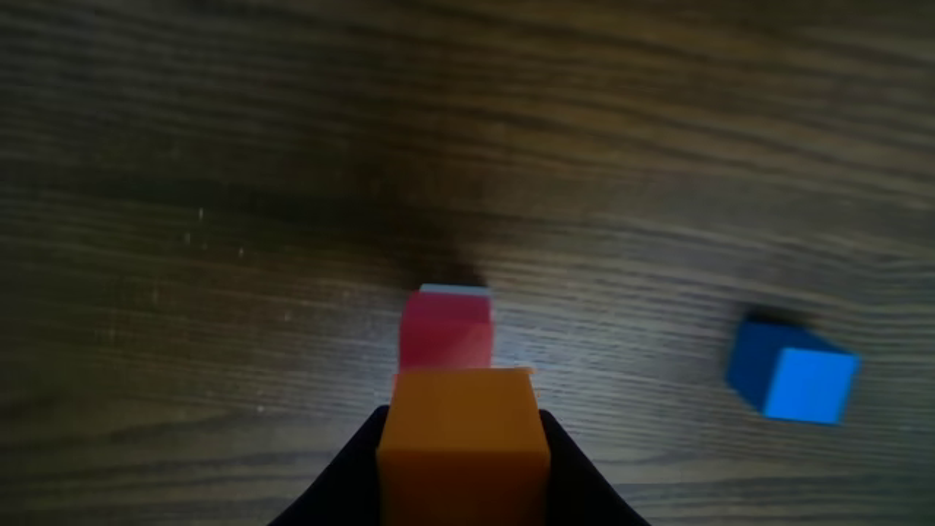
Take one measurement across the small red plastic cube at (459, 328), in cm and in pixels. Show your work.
Physical size: about 2.5 cm
Endpoints: (401, 328), (493, 328)
Size in the image = 493 - 401 = 92 px
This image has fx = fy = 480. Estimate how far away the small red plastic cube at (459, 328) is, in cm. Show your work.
Depth = focal length * physical size / size in the image = 480 * 2.5 / 92 = 13.0 cm
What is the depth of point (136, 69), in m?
0.164
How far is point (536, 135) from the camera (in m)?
0.168
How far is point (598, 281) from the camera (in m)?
0.179
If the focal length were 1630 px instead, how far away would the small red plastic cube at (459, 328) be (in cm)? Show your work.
Depth = focal length * physical size / size in the image = 1630 * 2.5 / 92 = 44.3 cm
